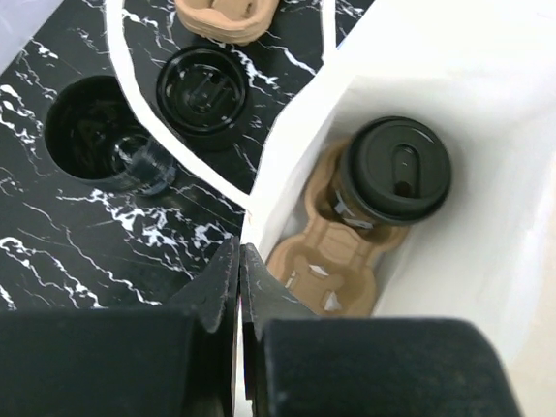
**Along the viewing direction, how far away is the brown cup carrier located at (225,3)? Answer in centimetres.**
Maybe 42.5 centimetres.

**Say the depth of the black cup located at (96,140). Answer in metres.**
About 0.359 metres from the camera.

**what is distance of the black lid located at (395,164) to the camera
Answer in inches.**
That's 10.3 inches.

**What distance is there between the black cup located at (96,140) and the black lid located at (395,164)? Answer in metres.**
Around 0.268 metres.

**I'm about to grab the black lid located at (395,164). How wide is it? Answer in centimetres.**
Looks like 7.6 centimetres.

